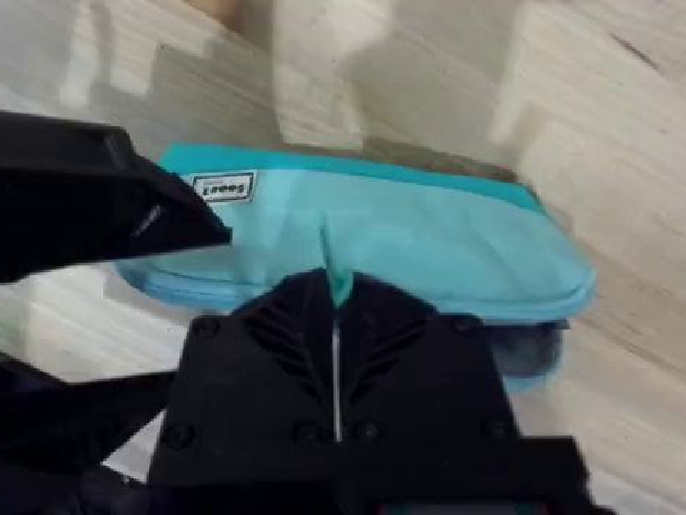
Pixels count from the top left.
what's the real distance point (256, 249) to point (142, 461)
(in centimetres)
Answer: 28.7
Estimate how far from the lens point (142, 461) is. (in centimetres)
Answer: 42.2
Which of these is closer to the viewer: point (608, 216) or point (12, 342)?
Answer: point (608, 216)
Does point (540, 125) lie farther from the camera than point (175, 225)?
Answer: Yes
